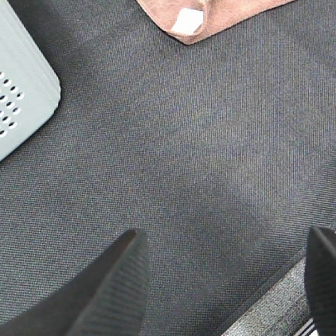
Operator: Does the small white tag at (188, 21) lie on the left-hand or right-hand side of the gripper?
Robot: left
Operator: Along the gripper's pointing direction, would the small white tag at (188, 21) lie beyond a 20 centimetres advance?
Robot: Yes
